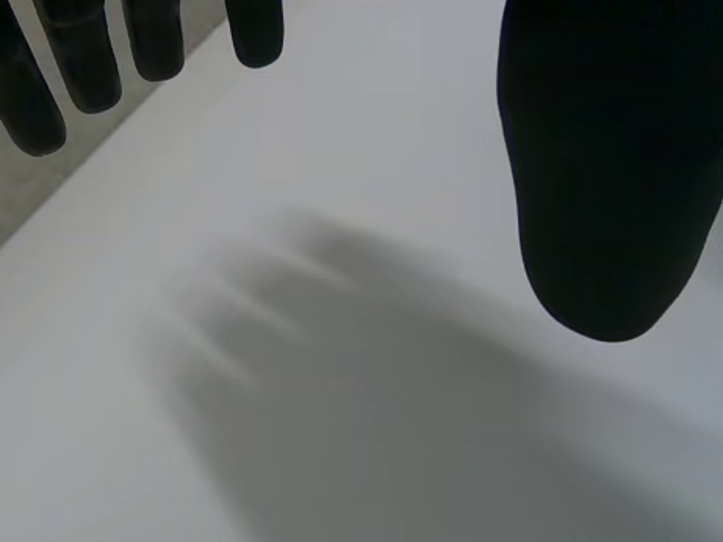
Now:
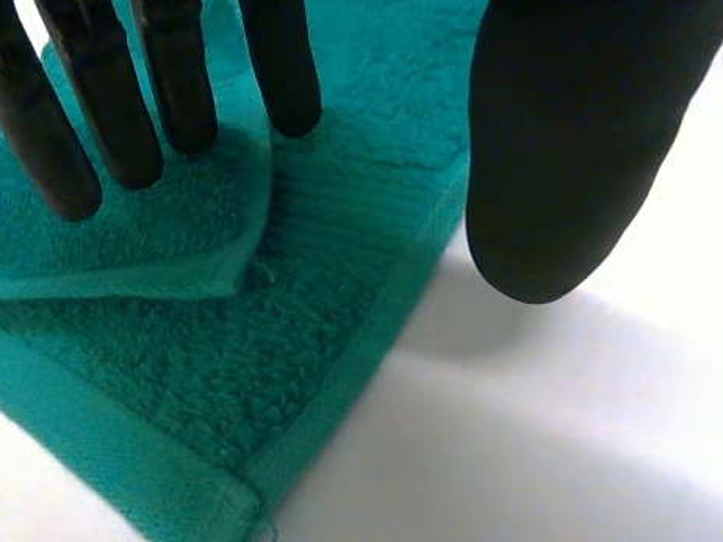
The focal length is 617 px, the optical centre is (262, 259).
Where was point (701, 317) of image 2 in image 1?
out of view
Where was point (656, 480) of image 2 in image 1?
out of view
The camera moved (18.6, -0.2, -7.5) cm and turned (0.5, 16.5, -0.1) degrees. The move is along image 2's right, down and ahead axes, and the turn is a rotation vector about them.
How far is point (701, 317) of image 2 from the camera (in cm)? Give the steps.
Same point in image 1: out of view, so can't triangulate
Depth ≈ 12.3 cm
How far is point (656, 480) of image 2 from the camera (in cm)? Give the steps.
Same point in image 1: out of view, so can't triangulate
Depth ≈ 10.6 cm
